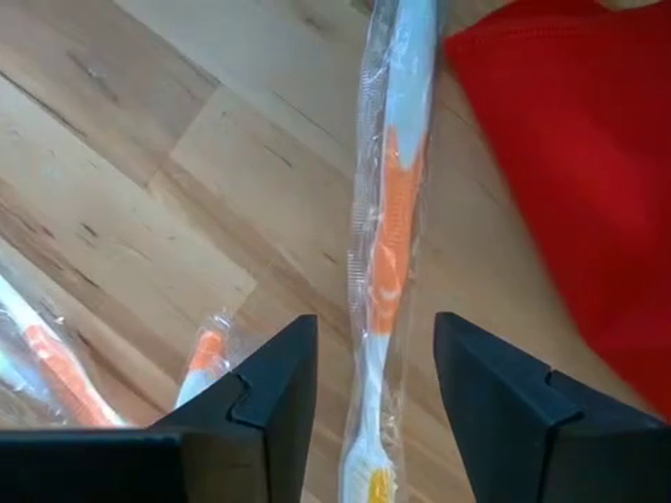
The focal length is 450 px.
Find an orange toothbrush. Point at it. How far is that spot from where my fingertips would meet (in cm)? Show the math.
Where the fingertips would meet: pixel (384, 328), depth ≈ 10.9 cm
Orange toothbrush: pixel (390, 239), depth ≈ 13.5 cm
Ahead = object depth - fingertip depth = 13.5 - 10.9 = 2.6 cm
Right of the fingertips ≈ 0.5 cm
Down from the fingertips ≈ -2.2 cm
Straight-line distance = sqrt(ahead^2 + right^2 + down^2) = sqrt(2.6^2 + 0.5^2 + (-2.2)^2) = 3.4 cm
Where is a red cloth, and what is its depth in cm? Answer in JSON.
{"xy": [624, 182], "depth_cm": 12.1}
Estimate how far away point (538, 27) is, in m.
0.12
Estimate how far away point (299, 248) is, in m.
0.14
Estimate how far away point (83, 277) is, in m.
0.15
